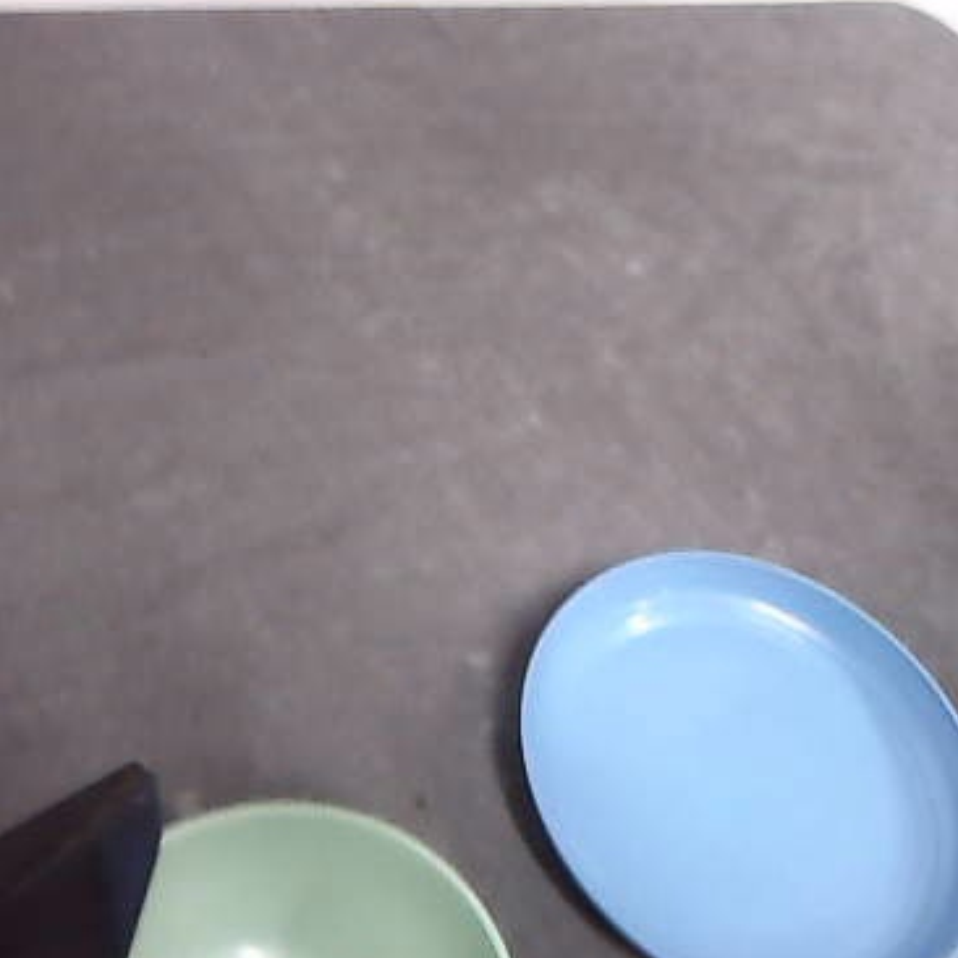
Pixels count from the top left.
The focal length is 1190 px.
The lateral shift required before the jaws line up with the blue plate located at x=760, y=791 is 6.2 centimeters right.
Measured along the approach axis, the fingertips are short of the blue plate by 30.5 centimeters.
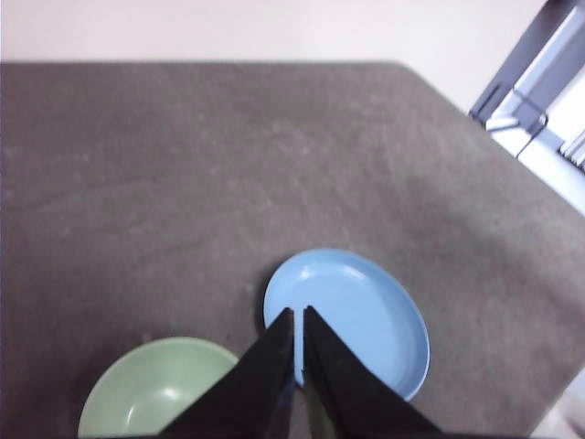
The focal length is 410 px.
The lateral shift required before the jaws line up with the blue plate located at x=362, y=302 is 7.8 centimeters right.
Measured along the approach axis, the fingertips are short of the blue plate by 34.8 centimeters.
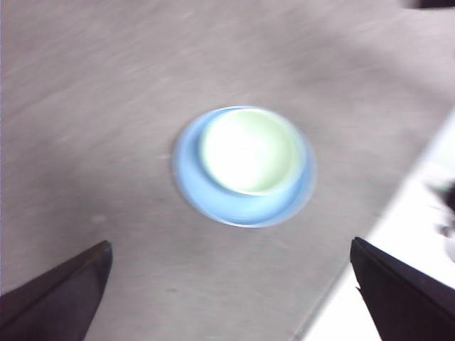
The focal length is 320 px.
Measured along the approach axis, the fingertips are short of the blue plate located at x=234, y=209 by 30.5 centimeters.
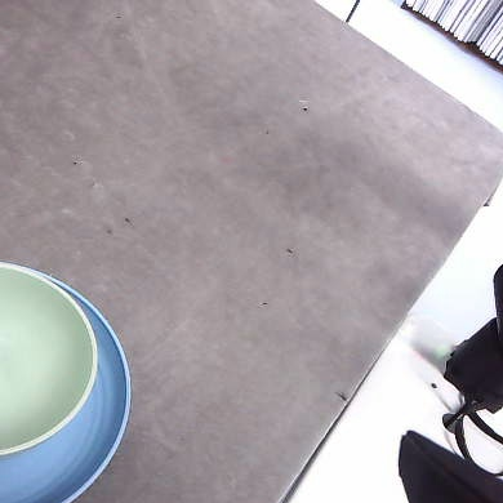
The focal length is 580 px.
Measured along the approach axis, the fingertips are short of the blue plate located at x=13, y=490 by 20.3 centimeters.
